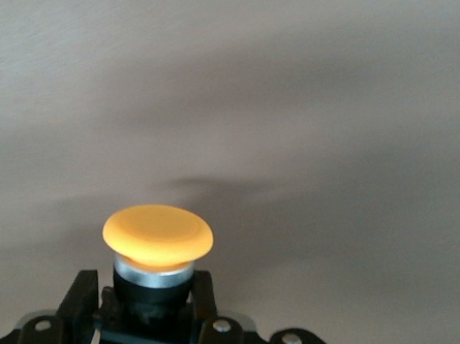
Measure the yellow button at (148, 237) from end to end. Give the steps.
Physical size ≈ 3.9 cm
Endpoints: (103, 237), (212, 237)
Apparent size = 212 − 103 = 109 px
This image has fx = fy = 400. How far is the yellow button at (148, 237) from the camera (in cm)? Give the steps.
Distance from the camera = focal length × physical size ÷ apparent size = 400 × 3.9 ÷ 109 = 14.3 cm
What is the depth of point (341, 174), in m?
0.201
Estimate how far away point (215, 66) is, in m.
0.191
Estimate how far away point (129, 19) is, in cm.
18.7
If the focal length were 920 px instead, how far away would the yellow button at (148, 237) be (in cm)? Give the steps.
Distance from the camera = focal length × physical size ÷ apparent size = 920 × 3.9 ÷ 109 = 32.9 cm
